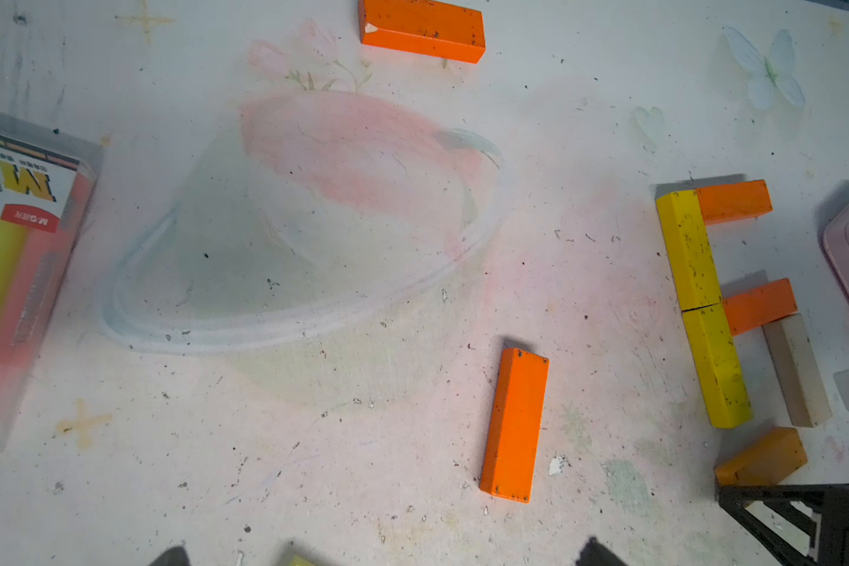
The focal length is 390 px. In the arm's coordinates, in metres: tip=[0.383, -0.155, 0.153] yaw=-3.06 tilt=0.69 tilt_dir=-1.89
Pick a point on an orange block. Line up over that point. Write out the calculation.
Orange block: at (413, 24)
Where the gripper would land: (309, 456)
Gap right in the image ≈ 0.060 m
Gap up in the image ≈ 0.263 m
Image right, in the arm's axes = (cos(yaw), sin(yaw)) = (cos(-3.06), sin(-3.06)) = (-0.997, -0.082)
Image up, in the arm's axes = (-sin(yaw), cos(yaw)) = (0.082, -0.997)
Move = gap right * image right + gap up * image up = 0.060 * (-0.997, -0.082) + 0.263 * (0.082, -0.997) = (-0.038, -0.267) m
Goal = tip + move = (0.383, -0.155) + (-0.038, -0.267) = (0.345, -0.422) m
Distance to move = sqrt((-0.038)^2 + (-0.267)^2) = 0.270 m
Lined up to begin with (within 0.02 m)? 0.270 >= 0.02, so no
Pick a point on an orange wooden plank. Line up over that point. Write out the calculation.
Orange wooden plank: at (764, 305)
Where the gripper would land: (309, 456)
Gap right in the image ≈ 0.369 m
Gap up in the image ≈ 0.100 m
Image right, in the arm's axes = (cos(yaw), sin(yaw)) = (cos(-3.06), sin(-3.06)) = (-0.997, -0.082)
Image up, in the arm's axes = (-sin(yaw), cos(yaw)) = (0.082, -0.997)
Move = gap right * image right + gap up * image up = 0.369 * (-0.997, -0.082) + 0.100 * (0.082, -0.997) = (-0.360, -0.130) m
Goal = tip + move = (0.383, -0.155) + (-0.360, -0.130) = (0.023, -0.285) m
Distance to move = sqrt((-0.360)^2 + (-0.130)^2) = 0.383 m
Lined up to begin with (within 0.02 m)? 0.383 >= 0.02, so no
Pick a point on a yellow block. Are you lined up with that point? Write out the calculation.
Yellow block: at (678, 207)
Where the gripper would land: (309, 456)
Gap right in the image ≈ 0.283 m
Gap up in the image ≈ 0.169 m
Image right, in the arm's axes = (cos(yaw), sin(yaw)) = (cos(-3.06), sin(-3.06)) = (-0.997, -0.082)
Image up, in the arm's axes = (-sin(yaw), cos(yaw)) = (0.082, -0.997)
Move = gap right * image right + gap up * image up = 0.283 * (-0.997, -0.082) + 0.169 * (0.082, -0.997) = (-0.268, -0.192) m
Goal = tip + move = (0.383, -0.155) + (-0.268, -0.192) = (0.115, -0.347) m
Distance to move = sqrt((-0.268)^2 + (-0.192)^2) = 0.330 m
Lined up (within 0.02 m)? 0.330 >= 0.02, so no
